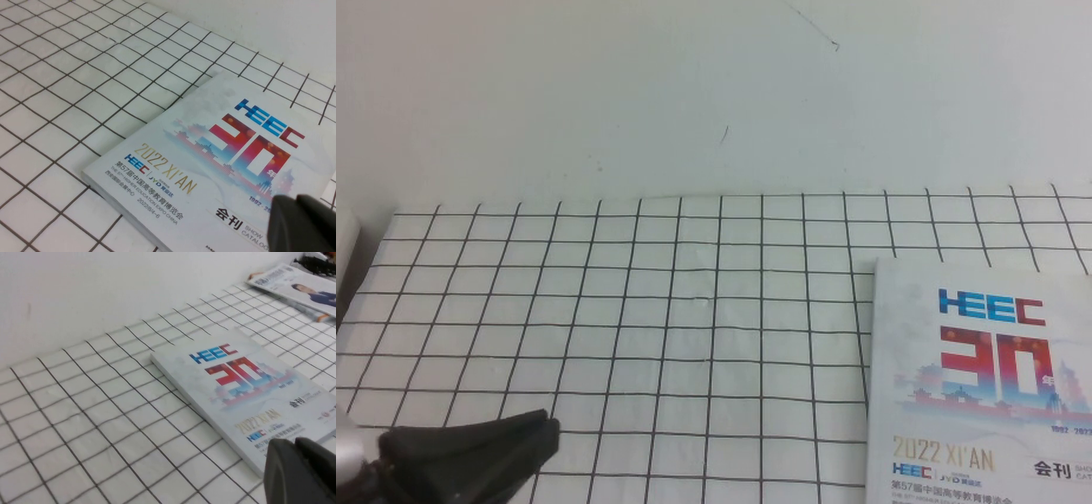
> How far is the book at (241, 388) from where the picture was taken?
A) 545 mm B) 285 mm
A)
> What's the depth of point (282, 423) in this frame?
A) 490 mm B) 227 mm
A)
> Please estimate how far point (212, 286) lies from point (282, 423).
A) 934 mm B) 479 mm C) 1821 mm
B)
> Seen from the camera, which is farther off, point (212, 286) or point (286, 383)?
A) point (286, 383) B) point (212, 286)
B)
